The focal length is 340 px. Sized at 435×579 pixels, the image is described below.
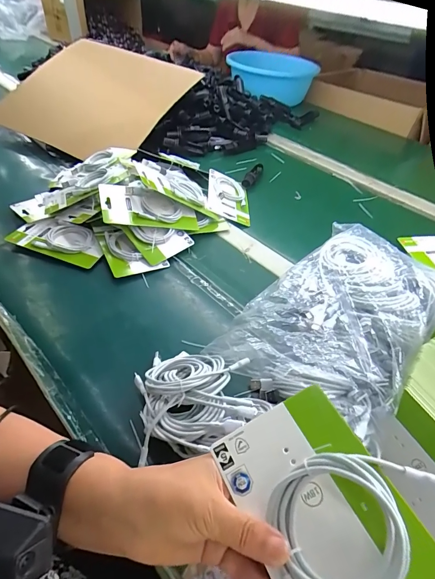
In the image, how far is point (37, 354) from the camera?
0.476 m

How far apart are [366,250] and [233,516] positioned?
0.399 meters

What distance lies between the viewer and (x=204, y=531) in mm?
218

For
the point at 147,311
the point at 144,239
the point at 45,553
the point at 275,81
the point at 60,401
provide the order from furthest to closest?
the point at 275,81
the point at 144,239
the point at 147,311
the point at 60,401
the point at 45,553

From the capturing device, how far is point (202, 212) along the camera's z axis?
0.684 metres

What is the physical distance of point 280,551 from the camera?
0.697ft

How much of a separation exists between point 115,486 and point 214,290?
1.232 ft

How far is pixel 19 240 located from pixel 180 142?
1.642ft

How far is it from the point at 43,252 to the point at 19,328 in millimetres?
166

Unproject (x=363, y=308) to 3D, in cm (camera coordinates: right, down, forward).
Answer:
(18.3, 2.3, 42.9)

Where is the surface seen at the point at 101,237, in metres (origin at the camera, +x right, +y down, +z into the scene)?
(-0.215, -0.097, 0.635)

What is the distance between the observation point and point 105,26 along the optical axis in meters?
1.633

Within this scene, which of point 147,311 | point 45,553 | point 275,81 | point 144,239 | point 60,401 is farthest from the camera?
point 275,81

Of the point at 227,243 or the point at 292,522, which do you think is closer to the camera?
the point at 292,522

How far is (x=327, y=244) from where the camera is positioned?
20.15 inches

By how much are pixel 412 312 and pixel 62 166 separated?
81.3cm

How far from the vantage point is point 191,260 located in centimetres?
63.9

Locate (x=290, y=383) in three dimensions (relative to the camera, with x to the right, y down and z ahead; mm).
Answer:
(81, 105, 381)

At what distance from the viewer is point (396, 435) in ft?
1.137

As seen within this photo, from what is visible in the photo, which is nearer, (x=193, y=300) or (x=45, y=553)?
(x=45, y=553)

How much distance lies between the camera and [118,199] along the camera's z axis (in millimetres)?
621

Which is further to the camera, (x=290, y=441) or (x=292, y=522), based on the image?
(x=290, y=441)

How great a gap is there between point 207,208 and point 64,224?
0.909 feet
